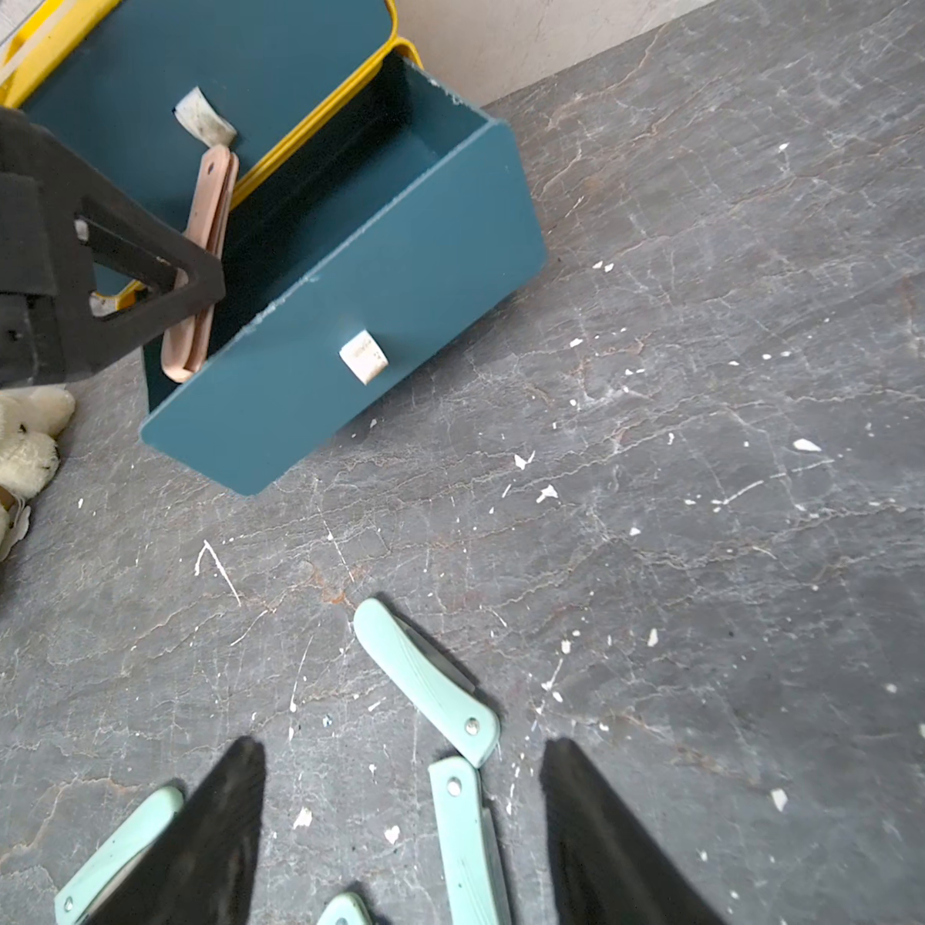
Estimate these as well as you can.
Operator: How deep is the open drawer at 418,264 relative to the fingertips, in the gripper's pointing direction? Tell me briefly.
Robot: The open drawer at 418,264 is 18.1cm ahead.
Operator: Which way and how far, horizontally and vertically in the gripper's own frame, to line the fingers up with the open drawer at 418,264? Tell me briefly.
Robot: Go 0.2cm to the right and 5.9cm up.
